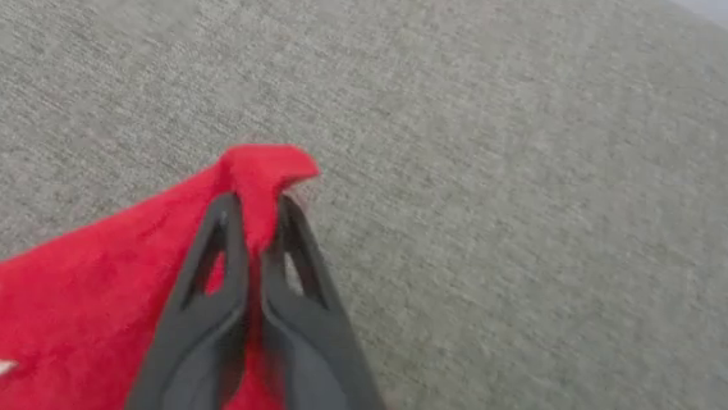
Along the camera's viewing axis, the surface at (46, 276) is 13 centimeters out.
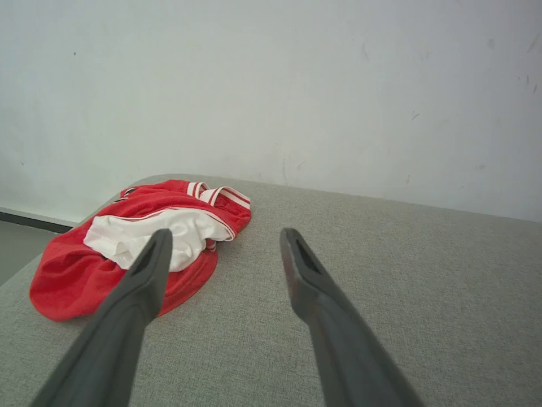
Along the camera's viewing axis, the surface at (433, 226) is 43 centimeters out.
